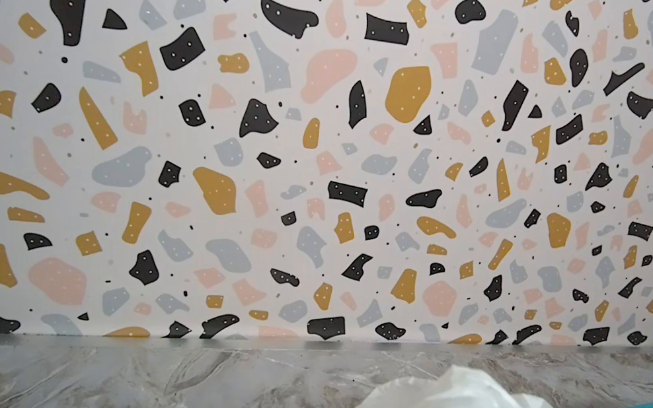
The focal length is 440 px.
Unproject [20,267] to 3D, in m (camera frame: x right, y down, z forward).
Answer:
(-0.340, 0.070, 0.535)

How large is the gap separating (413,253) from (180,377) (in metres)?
0.335

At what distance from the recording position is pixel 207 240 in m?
0.566

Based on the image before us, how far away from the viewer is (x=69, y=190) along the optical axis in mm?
517

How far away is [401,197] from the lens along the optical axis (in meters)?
0.593

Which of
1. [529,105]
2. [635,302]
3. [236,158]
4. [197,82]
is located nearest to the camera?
[197,82]

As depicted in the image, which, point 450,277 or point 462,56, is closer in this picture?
point 462,56

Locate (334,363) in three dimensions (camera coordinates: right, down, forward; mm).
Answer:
(13, 200, 575)

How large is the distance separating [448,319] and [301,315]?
23.5 cm

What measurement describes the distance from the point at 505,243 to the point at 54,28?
0.595 meters

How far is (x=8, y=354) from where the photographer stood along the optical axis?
20.06 inches

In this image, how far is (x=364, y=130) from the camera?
553mm

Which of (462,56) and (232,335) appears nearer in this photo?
(462,56)

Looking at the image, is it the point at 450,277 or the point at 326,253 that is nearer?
the point at 326,253

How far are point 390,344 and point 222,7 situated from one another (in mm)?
470

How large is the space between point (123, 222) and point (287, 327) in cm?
24.6

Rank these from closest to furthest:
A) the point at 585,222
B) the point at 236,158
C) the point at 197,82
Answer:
the point at 197,82 < the point at 236,158 < the point at 585,222

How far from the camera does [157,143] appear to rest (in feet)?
1.696

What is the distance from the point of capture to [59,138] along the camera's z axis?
49.7 centimetres

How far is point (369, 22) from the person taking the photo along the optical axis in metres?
0.513

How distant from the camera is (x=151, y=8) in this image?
47.2 centimetres

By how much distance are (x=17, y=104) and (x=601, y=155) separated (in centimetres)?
71.8

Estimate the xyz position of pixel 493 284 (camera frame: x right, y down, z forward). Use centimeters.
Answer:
(26.5, 12.1, 67.0)
